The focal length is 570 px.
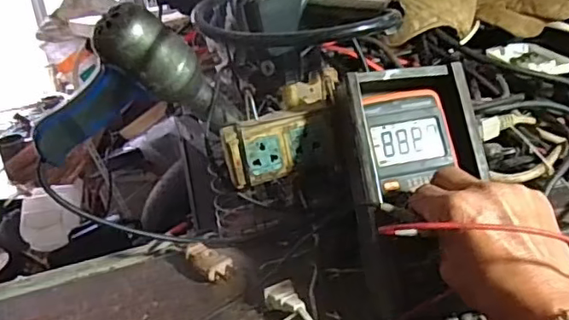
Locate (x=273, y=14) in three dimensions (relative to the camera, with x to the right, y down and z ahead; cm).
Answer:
(-1.0, -12.9, 50.2)

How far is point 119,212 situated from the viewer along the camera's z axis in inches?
73.35

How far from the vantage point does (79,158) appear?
75.24 inches

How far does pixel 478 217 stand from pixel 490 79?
0.285m

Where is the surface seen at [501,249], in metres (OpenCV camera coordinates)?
(0.138, 0.057, 0.366)

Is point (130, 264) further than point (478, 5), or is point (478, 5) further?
point (478, 5)

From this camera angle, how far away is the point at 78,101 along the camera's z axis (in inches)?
19.32

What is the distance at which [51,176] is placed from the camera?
6.318 feet

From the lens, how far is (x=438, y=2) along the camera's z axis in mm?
653

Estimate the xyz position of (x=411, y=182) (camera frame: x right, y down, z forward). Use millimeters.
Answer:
(105, 18, 475)

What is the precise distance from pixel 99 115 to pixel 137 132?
1.482m

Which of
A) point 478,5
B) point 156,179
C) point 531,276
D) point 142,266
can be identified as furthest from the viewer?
point 156,179

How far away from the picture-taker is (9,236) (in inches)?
72.59

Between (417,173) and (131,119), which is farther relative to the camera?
(131,119)

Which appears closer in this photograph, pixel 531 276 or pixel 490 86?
pixel 531 276

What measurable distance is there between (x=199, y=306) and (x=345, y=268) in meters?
0.138

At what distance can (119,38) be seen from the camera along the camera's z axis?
0.468 meters

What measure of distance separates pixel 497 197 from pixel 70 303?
0.387m

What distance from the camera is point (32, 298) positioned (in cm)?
54.3

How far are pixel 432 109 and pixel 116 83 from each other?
0.909 ft

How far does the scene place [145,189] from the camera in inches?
72.67

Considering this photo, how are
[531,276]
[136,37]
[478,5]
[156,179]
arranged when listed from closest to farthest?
1. [531,276]
2. [136,37]
3. [478,5]
4. [156,179]

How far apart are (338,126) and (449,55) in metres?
0.191
